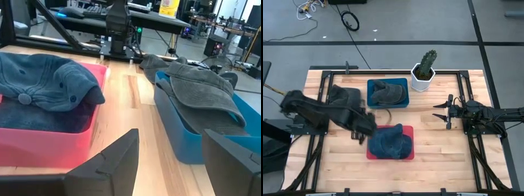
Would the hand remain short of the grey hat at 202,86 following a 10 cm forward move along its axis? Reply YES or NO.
YES

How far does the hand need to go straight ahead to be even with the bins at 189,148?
14.3 cm

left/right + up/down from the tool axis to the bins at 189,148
right 4.1 cm and down 10.3 cm

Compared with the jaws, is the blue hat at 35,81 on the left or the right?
left

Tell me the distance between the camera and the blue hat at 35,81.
29.2 cm

